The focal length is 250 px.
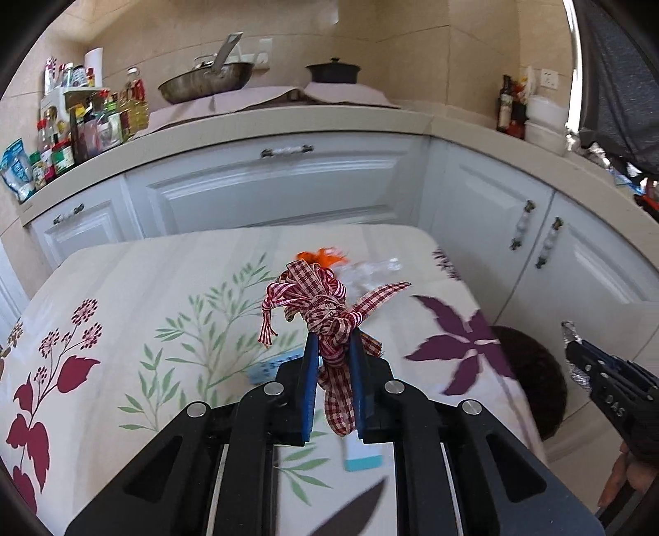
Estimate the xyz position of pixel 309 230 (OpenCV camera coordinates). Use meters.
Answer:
(-0.035, -0.068, 0.368)

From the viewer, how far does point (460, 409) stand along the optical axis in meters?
0.064

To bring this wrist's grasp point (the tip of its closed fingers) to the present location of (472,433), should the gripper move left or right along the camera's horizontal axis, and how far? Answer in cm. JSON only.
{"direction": "right", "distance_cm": 4.0}

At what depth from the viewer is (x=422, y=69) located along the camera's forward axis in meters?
0.629

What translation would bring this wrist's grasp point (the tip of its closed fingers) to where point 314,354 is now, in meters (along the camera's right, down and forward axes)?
(-0.007, -0.002, -0.027)

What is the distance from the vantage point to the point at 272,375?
171 millimetres

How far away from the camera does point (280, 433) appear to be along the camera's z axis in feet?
0.210

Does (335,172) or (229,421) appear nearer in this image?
(229,421)

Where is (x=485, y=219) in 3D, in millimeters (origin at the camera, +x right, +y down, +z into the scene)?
(372, -140, 525)

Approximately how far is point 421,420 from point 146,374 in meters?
0.228

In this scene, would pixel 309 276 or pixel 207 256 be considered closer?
pixel 309 276

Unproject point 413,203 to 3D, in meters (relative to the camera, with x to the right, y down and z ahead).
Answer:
(0.254, -0.231, 0.744)

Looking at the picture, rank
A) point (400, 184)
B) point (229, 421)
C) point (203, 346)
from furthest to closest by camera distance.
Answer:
point (400, 184), point (203, 346), point (229, 421)

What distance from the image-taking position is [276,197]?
1.906 feet

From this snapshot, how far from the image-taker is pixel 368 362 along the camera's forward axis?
9.5cm

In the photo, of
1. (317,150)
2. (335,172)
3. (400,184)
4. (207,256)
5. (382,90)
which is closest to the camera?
(207,256)

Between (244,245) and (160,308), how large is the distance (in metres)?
0.147

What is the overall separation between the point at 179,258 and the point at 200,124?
11.82 inches

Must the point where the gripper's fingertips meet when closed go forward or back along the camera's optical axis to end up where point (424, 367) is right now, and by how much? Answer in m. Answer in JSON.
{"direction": "forward", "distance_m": 0.061}

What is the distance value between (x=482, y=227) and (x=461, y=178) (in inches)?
5.53

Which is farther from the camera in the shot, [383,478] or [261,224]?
[261,224]

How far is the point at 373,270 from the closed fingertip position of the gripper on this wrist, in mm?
118

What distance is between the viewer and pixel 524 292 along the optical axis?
17.90 inches

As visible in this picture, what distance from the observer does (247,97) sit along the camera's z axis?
46.6 centimetres

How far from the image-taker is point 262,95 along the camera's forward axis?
467 mm

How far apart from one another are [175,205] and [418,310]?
559 millimetres

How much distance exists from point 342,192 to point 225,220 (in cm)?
30.7
